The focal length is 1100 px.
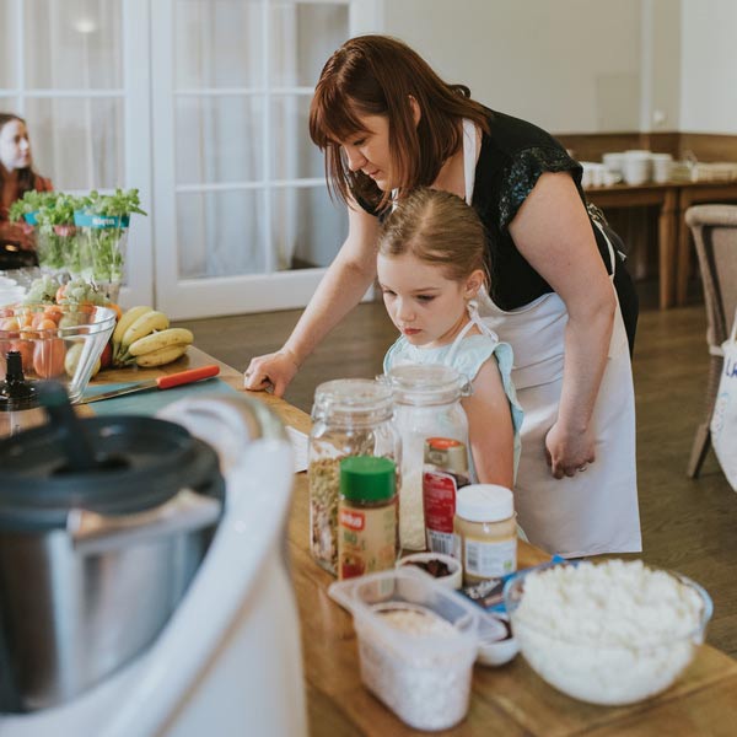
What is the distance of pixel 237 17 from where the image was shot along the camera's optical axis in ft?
21.6

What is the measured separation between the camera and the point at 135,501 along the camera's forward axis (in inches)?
29.8

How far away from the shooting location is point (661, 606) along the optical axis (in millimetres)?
1029

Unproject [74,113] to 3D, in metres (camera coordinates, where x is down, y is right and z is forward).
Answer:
(-1.44, -1.67, 6.23)

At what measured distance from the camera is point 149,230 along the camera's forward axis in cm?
652

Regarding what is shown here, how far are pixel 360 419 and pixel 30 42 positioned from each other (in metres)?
5.38

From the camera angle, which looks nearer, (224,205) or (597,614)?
(597,614)

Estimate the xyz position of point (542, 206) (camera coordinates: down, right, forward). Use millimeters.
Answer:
(-280, 302, 1907)

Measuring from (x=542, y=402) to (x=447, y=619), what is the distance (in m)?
1.18

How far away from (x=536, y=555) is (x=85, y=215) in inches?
71.9

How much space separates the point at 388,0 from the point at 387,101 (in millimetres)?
5274

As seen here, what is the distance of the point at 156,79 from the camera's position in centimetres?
634

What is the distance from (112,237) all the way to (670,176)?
5237 mm

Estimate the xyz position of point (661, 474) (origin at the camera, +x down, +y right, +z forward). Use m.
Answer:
(0.40, 1.11, 4.17)

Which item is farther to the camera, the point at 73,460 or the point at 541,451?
the point at 541,451

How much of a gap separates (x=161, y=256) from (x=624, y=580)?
5.76 m

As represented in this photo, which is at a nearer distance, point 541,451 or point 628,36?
point 541,451

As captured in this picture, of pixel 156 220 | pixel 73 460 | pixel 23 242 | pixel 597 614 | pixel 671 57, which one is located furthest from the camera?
pixel 671 57

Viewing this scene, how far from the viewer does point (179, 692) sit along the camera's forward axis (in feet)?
2.51

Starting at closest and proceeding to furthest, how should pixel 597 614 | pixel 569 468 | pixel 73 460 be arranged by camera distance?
pixel 73 460 < pixel 597 614 < pixel 569 468

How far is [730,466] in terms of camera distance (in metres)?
3.45

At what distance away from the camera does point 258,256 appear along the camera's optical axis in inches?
274

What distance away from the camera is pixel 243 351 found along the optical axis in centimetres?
580
